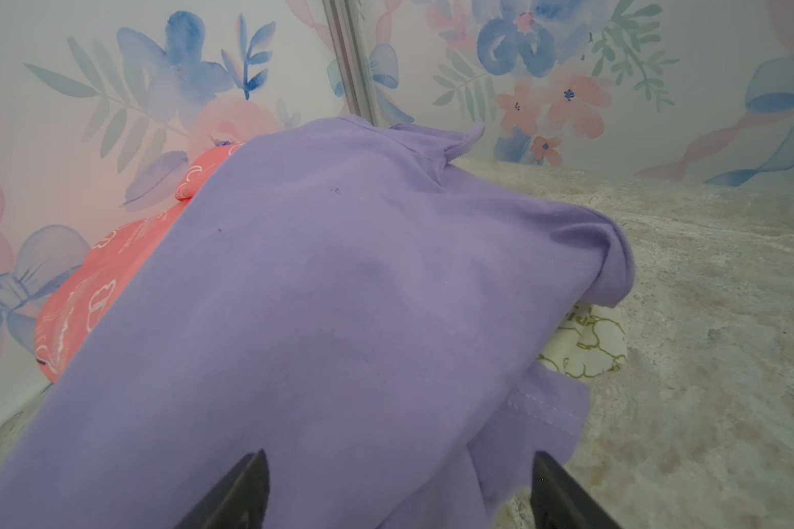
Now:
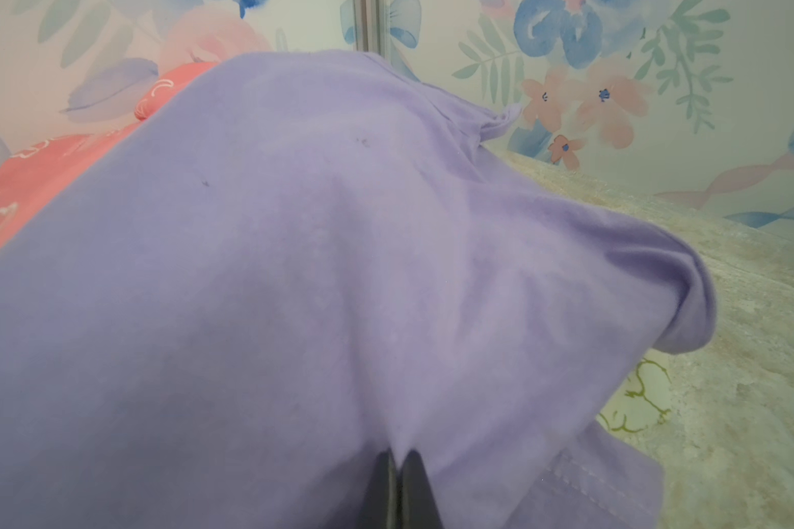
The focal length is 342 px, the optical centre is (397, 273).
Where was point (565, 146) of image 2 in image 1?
[545, 145]
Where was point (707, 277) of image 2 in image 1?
[623, 238]
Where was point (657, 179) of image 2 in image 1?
[635, 158]
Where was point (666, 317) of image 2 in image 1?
[593, 273]
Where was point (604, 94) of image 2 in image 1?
[568, 94]
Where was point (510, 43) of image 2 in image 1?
[477, 67]
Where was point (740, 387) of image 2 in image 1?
[711, 332]
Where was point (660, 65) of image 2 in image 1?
[612, 60]
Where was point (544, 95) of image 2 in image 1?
[516, 106]
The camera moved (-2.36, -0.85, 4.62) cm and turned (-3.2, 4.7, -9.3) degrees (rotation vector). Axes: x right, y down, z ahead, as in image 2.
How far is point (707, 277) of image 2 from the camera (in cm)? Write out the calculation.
Same point in image 1: (623, 238)
Lens distortion: small
Without the rotation = (623, 238) rotated by (3.2, -4.7, 9.3) degrees = (590, 254)
Parallax in x = 590 − 707 = -117 px
Pixels from centre = 590 − 397 = 193 px
Depth = (focal length × move right − pixels from centre × move ahead) / parallax = (342 × (-2.36) − 193 × 4.62) / (-117) = (-807.12 − 891.66) / (-117) = -1698.78 / (-117) = 14.5 cm
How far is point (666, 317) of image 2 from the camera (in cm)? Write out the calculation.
Same point in image 1: (593, 273)
Lens distortion: small
Without the rotation = (593, 273) rotated by (3.2, -4.7, 9.3) degrees = (556, 282)
Parallax in x = 556 − 666 = -110 px
Pixels from centre = 556 − 397 = 159 px
Depth = (focal length × move right − pixels from centre × move ahead) / parallax = (342 × (-2.36) − 159 × 4.62) / (-110) = (-807.12 − 734.58) / (-110) = -1541.7 / (-110) = 14.0 cm
